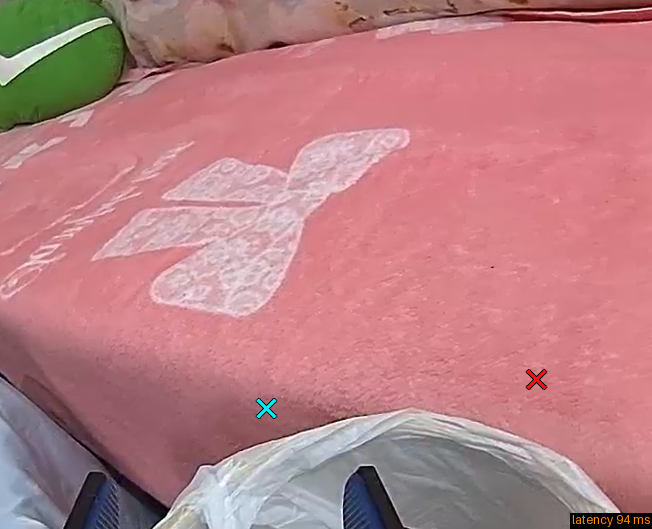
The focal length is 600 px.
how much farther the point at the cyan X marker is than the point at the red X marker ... 68 mm.
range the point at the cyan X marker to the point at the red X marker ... 160 mm.
